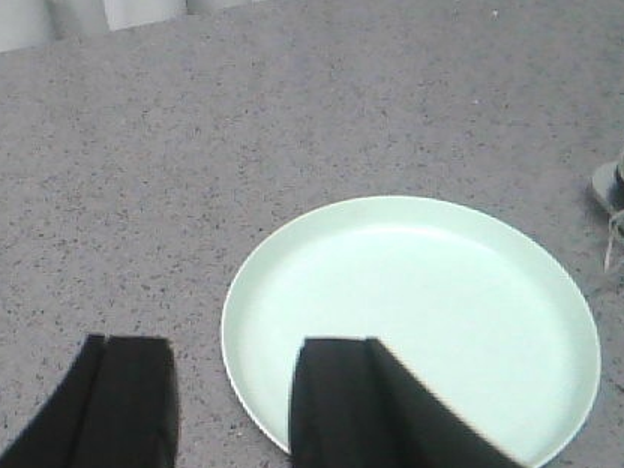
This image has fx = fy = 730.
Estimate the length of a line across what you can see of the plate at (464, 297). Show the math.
True size ~ 18.1 cm
Edge pixels: (223, 314), (597, 342)
Size in the image = sqrt((597 - 223)**2 + (342 - 314)**2) = 375 px
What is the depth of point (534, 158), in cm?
47.6
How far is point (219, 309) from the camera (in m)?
0.41
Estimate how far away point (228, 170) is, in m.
0.50
